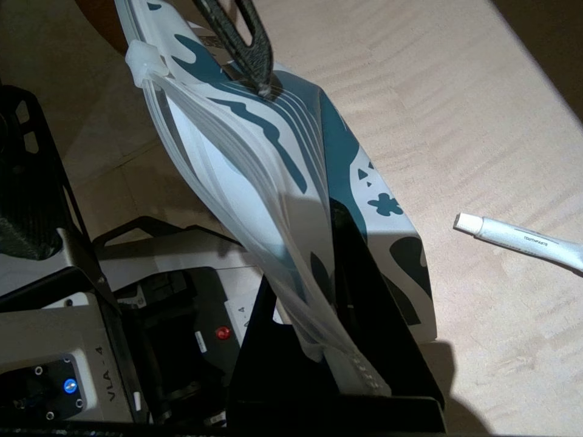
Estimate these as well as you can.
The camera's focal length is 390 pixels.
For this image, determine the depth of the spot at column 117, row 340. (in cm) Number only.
48.5
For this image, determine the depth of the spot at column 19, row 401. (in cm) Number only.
43.9
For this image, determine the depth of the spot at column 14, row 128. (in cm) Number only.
51.2
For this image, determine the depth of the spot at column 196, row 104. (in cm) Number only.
7.8
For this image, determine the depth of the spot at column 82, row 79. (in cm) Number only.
125.9
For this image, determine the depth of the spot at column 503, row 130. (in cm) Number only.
24.2
